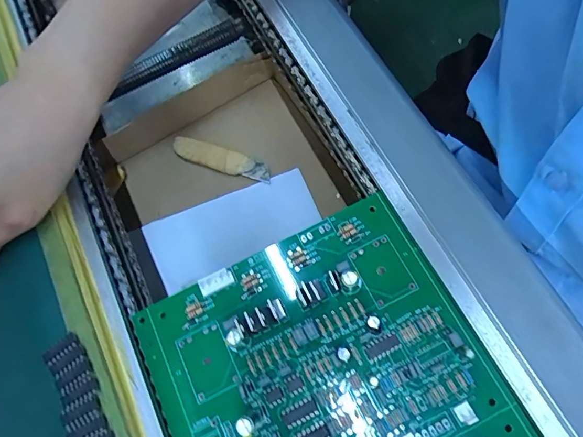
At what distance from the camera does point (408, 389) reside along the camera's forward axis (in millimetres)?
213

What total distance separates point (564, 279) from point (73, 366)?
0.32 metres

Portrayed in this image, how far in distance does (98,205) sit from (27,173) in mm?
58

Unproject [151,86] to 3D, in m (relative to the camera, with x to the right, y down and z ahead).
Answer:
(-0.134, -0.127, 0.397)

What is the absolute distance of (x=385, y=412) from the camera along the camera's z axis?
0.21 m

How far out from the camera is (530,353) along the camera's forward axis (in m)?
0.20

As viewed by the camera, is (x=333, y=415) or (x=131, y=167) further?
(x=131, y=167)

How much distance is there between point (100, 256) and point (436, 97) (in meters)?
0.40

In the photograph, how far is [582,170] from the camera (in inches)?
8.35

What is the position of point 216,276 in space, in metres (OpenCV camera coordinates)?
(-0.043, 0.033, 0.237)

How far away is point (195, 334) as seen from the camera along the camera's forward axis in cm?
23.2

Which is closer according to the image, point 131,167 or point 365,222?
point 365,222

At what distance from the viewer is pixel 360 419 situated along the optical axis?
0.21 metres

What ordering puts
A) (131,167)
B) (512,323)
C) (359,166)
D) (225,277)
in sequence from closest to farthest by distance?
(512,323), (225,277), (359,166), (131,167)

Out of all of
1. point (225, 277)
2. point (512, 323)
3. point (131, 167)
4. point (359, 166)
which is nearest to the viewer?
point (512, 323)

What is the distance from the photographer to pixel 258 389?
219 mm

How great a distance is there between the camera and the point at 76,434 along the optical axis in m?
0.20

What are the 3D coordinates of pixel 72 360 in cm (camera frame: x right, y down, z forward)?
(-11.3, 7.3, 21.4)

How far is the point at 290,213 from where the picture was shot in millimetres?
369

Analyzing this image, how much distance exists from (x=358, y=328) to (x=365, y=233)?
0.06m

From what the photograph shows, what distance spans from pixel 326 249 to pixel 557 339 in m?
0.12

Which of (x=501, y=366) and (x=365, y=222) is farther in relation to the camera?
(x=365, y=222)

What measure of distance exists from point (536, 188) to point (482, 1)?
1.27 meters
